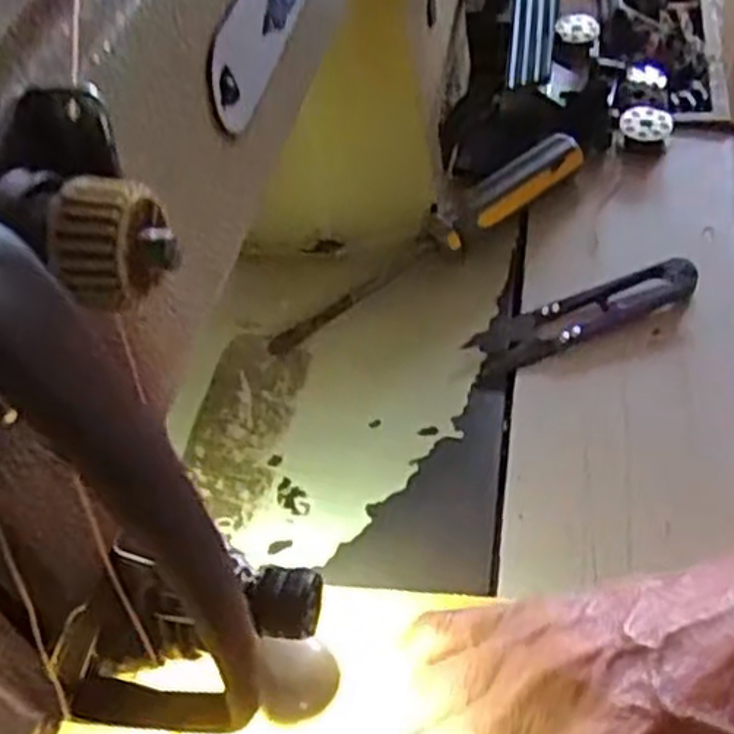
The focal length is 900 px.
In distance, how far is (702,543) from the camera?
297 mm

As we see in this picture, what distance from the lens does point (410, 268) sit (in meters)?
0.40

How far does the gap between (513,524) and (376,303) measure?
12.1 centimetres

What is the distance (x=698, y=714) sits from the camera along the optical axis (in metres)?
0.21

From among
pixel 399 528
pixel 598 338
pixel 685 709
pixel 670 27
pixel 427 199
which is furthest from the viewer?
pixel 670 27

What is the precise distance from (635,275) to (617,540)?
0.416ft

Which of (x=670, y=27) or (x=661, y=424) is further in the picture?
(x=670, y=27)

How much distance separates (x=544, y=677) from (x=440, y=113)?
0.26 m

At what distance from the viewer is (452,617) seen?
0.26 meters

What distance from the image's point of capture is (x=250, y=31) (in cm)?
18.7

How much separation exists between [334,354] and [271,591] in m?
0.21

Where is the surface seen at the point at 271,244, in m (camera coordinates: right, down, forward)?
(-0.043, -0.055, 0.411)

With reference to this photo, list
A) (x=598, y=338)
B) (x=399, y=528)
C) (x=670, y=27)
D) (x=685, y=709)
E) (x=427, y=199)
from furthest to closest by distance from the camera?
(x=670, y=27), (x=427, y=199), (x=598, y=338), (x=399, y=528), (x=685, y=709)

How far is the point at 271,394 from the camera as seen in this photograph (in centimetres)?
36.5

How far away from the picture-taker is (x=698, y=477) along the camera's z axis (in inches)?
12.35

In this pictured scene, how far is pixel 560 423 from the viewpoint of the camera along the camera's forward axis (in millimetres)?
334

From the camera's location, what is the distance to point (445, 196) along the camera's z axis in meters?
0.40

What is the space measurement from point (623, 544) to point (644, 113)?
0.24 metres

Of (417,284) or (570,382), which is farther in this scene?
(417,284)

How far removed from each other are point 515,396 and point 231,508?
11.3cm

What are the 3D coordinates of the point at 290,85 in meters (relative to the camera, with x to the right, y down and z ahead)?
(-0.029, -0.106, 0.345)

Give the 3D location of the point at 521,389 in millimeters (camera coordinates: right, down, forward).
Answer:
(59, 9, 344)

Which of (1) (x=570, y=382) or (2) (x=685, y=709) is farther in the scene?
(1) (x=570, y=382)
